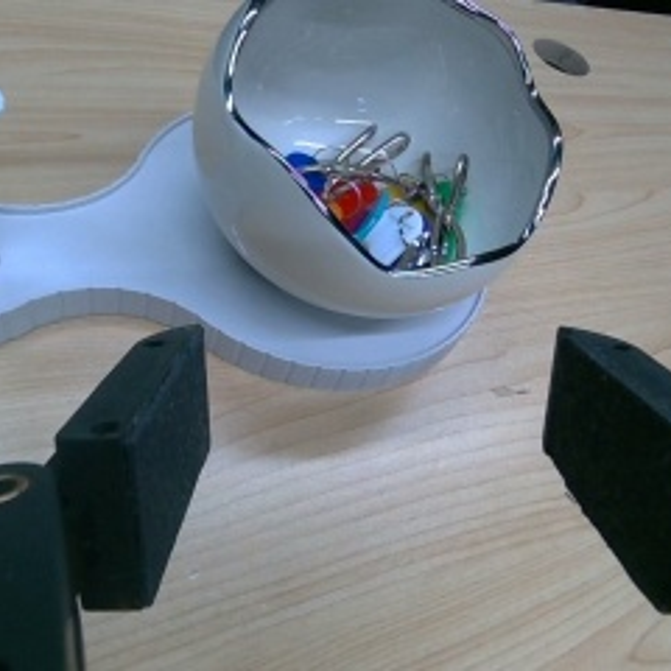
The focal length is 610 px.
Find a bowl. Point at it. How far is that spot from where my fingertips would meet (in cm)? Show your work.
Where the fingertips would meet: pixel (373, 376), depth ~ 11.4 cm
Bowl: pixel (376, 132), depth ~ 28.3 cm
Ahead = object depth - fingertip depth = 28.3 - 11.4 = 16.9 cm
Right of the fingertips ~ 1.6 cm
Down from the fingertips ~ -10.2 cm
Straight-line distance = sqrt(ahead**2 + right**2 + down**2) = sqrt(16.9**2 + 1.6**2 + (-10.2)**2) = 19.8 cm
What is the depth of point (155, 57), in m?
0.334
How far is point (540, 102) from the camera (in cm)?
23.4
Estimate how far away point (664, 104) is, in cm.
47.4
